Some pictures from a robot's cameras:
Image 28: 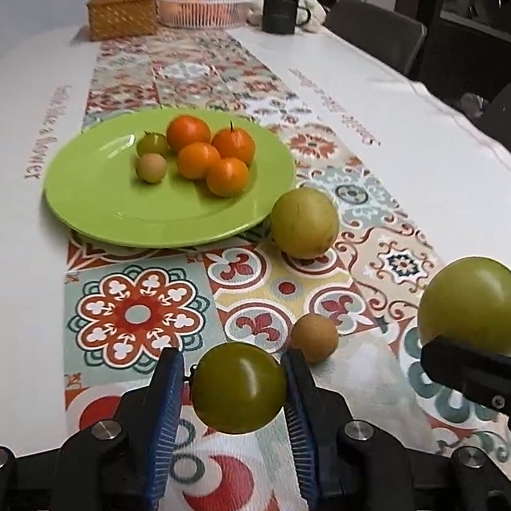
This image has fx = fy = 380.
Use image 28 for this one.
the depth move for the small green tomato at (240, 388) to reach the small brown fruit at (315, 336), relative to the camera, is farther
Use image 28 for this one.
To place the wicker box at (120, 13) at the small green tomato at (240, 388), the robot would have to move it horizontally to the right in the image.
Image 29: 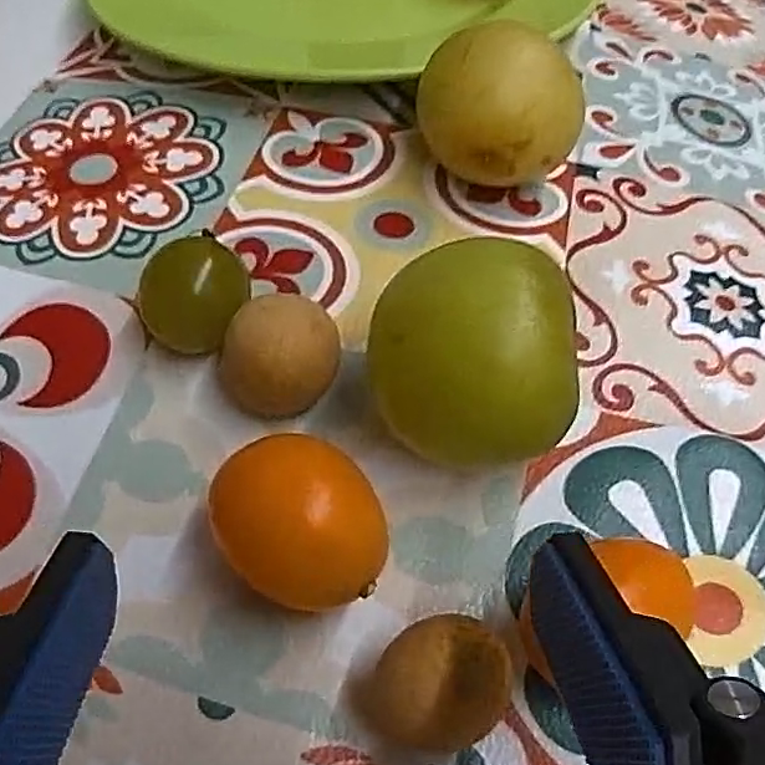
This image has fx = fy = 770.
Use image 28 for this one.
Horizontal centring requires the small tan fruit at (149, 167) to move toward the right.
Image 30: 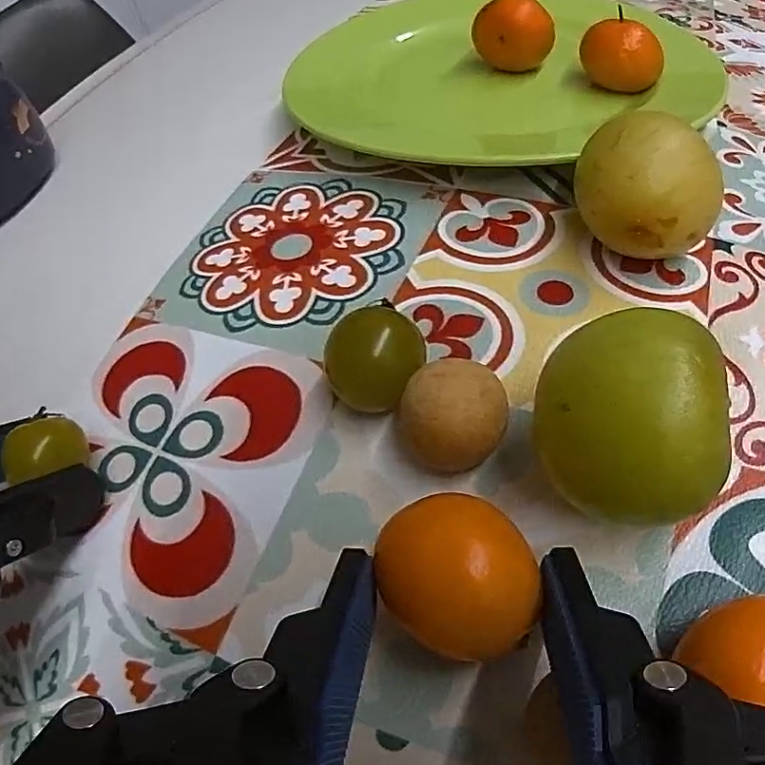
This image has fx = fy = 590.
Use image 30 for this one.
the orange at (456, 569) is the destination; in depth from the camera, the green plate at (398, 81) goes closer
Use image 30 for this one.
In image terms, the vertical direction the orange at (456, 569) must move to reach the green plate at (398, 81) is up.
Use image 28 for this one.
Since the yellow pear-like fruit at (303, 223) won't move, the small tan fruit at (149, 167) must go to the right in the image to meet it.
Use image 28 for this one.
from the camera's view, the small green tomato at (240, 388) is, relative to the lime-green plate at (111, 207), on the right.
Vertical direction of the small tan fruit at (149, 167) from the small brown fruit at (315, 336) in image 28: up
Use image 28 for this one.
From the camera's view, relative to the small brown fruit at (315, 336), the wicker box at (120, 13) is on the left.
